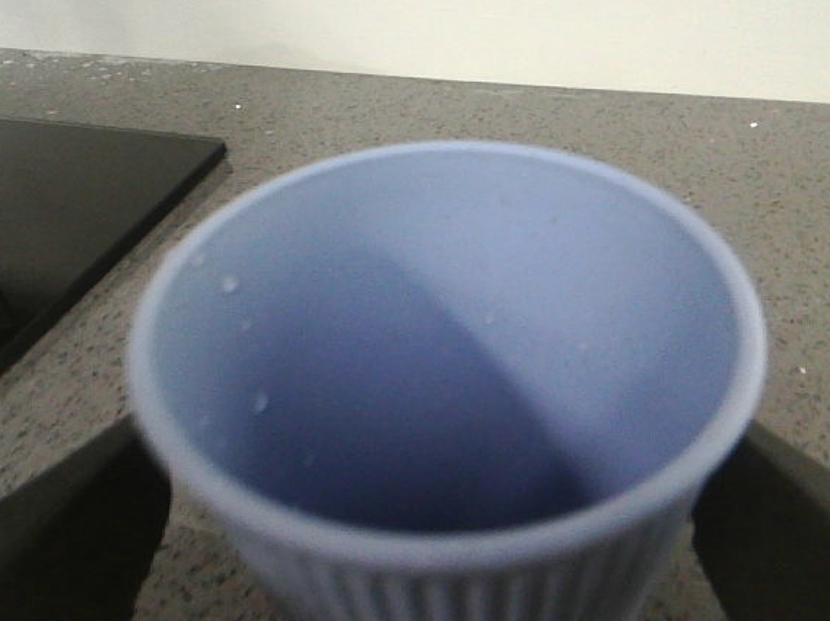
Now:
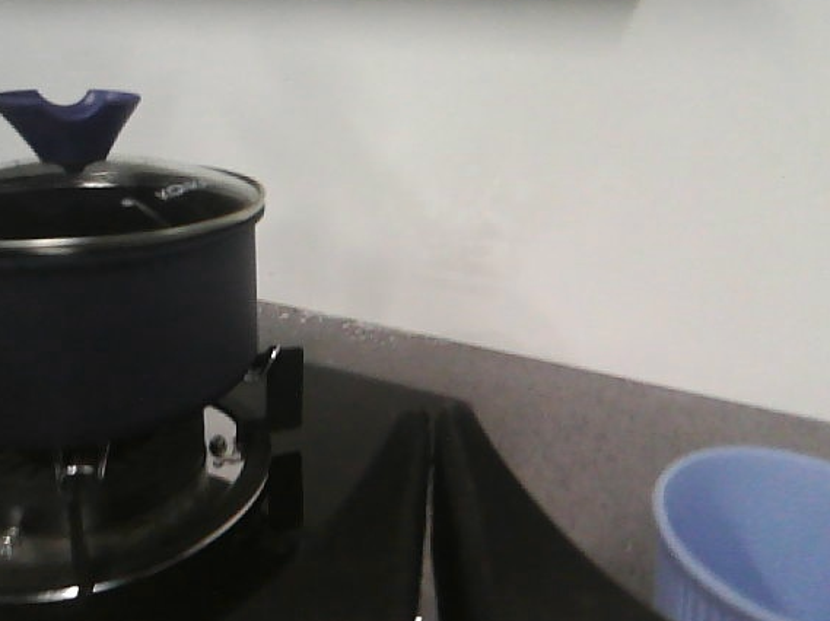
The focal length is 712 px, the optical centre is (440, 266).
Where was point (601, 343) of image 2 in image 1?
[413, 38]
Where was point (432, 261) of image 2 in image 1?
out of view
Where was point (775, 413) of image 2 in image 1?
[621, 94]
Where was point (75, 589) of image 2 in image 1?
out of view
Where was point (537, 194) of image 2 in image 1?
out of view
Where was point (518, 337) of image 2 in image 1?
[312, 47]
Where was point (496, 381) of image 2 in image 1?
[274, 107]
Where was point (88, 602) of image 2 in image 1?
out of view
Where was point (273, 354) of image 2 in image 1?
out of view
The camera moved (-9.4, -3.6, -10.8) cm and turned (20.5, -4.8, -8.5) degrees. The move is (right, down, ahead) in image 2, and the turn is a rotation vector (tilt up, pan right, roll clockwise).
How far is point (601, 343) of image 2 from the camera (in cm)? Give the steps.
Match in image 1: (413, 38)
Lens distortion: small
With the camera's turn undone = (413, 38) rotated by (-20.5, 4.8, 8.5) degrees = (487, 302)
Disparity in x = 487 - 601 = -114 px
Pixels from centre = 487 - 440 = 47 px
Depth = (focal length · move right - pixels from centre · move ahead) / disparity = (712 · (-9.4) - 47 · (-10.8)) / (-114) = (-6692.8 - (-507.6)) / (-114) = -6185.2 / (-114) = 54.3 cm
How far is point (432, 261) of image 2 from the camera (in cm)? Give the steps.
Match in image 1: out of view, so can't triangulate
Depth ≈ 58.2 cm
